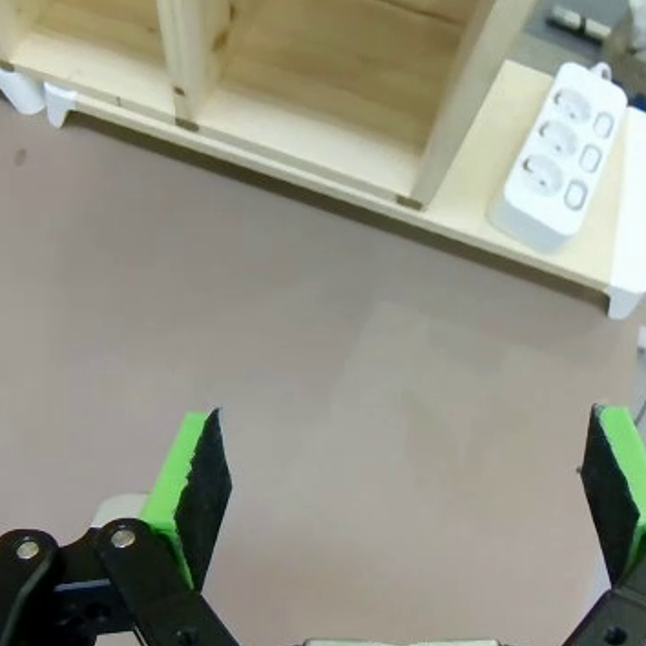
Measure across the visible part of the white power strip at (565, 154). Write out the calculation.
Real size ≈ 6.9 cm
Opposite edges: (528, 136), (601, 172)
Apparent size = √((601 − 528)² + (172 − 136)²) = 81 px
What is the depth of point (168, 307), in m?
0.511
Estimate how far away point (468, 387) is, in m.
0.530
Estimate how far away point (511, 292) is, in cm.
57.0
